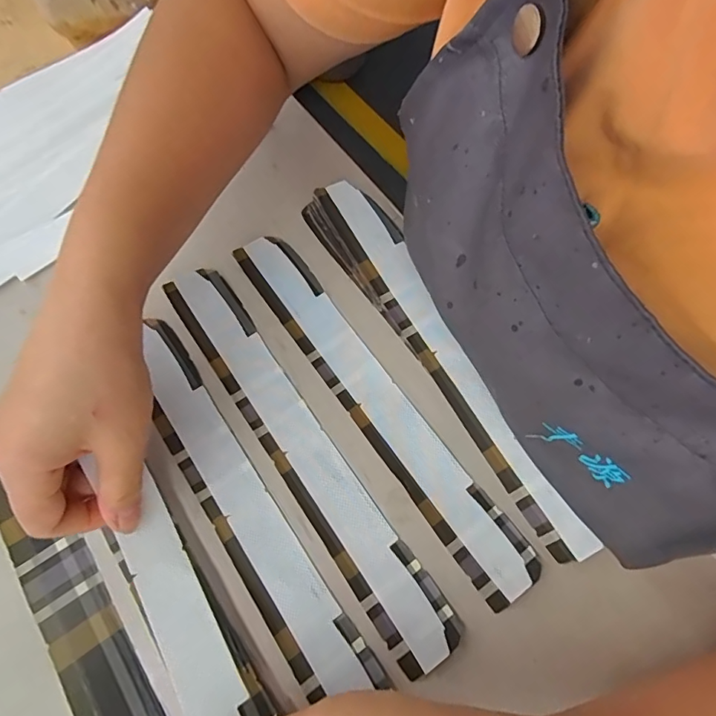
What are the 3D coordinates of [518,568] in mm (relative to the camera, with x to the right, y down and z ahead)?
(85, 111, 254)

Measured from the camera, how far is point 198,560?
25.7 centimetres

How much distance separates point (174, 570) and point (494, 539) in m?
0.168

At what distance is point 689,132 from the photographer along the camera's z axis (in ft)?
0.472

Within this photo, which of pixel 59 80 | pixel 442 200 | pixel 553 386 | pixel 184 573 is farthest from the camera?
pixel 59 80

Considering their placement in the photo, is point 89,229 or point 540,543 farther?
point 540,543

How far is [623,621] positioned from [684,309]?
184 millimetres

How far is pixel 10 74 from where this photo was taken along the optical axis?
15.01 inches

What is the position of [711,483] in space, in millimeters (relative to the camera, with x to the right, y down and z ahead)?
(124, 44, 168)

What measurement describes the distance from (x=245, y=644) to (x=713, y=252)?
10.30 inches

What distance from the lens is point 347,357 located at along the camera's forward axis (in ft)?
0.984

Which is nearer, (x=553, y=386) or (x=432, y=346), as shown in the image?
(x=553, y=386)

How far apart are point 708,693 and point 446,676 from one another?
0.357ft

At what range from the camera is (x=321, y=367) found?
0.982 feet

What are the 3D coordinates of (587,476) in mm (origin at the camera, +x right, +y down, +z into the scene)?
(101, 52, 210)

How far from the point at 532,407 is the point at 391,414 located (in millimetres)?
102

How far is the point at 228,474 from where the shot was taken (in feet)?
0.899

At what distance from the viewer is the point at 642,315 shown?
13.2 centimetres

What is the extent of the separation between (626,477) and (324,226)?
225 millimetres

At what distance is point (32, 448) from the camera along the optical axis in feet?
0.650

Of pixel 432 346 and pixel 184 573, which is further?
pixel 432 346

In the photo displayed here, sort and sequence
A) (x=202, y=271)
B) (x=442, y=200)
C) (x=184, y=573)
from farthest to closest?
(x=202, y=271)
(x=184, y=573)
(x=442, y=200)

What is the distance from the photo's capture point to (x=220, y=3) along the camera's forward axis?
25.1 cm
